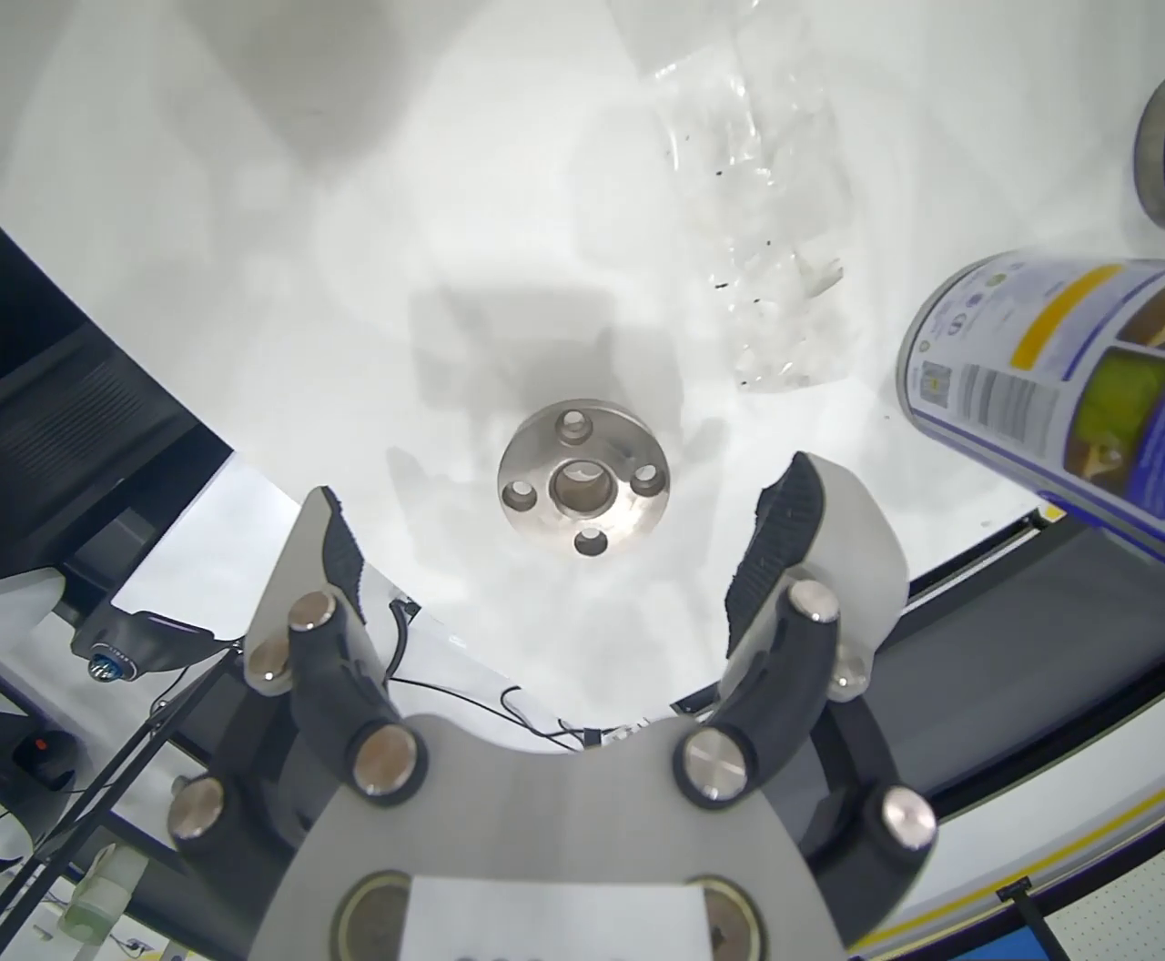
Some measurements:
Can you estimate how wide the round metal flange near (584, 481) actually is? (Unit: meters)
around 0.054 m
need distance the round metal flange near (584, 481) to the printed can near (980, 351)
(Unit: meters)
around 0.118 m
